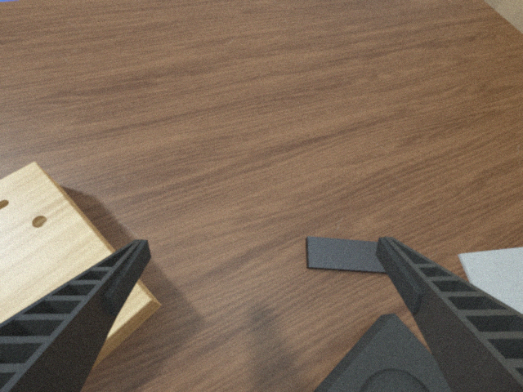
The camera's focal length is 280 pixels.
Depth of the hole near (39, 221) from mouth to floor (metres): 0.004 m
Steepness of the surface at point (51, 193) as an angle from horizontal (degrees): 0°
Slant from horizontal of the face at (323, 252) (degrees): 0°
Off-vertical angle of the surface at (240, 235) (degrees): 90°
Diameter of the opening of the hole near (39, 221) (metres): 0.007 m
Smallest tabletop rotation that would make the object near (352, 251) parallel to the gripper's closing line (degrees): 3°
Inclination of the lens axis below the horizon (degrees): 62°
